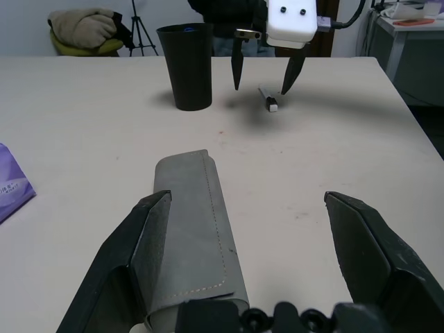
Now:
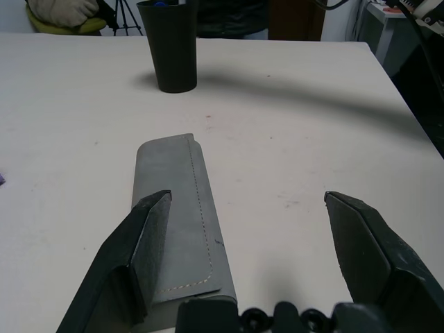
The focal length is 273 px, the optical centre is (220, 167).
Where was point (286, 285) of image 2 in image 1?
[295, 292]
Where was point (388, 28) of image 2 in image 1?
[398, 42]
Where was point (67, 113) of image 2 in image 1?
[90, 130]
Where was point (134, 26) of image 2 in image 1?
[149, 45]
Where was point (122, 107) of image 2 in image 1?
[140, 125]
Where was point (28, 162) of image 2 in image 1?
[55, 176]
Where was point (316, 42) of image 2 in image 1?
[326, 58]
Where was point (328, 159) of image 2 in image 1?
[337, 173]
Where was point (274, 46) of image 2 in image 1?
[284, 63]
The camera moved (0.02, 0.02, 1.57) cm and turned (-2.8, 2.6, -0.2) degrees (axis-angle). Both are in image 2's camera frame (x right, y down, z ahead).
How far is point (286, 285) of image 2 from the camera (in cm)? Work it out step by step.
Same point in image 1: (295, 292)
Lens distortion: small
Without the rotation = (295, 292) rotated by (2.8, -2.6, 0.2) degrees = (280, 275)
Disparity in y = 275 - 285 = -10 px
Pixels from centre = 275 - 167 = 108 px
Depth = (focal length * move down - pixels from centre * move ahead) / disparity = (273 * 0.02 - 108 * 1.57) / (-10) = (5.46 - 169.56) / (-10) = -164.1 / (-10) = 16.4 cm
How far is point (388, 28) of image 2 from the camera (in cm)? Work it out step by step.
Same point in image 1: (398, 42)
Lens distortion: small
Without the rotation = (398, 42) rotated by (2.8, -2.6, 0.2) degrees = (385, 30)
Disparity in x = 385 - 388 = -3 px, too small to triangulate
Estimated depth ~ 122.5 cm
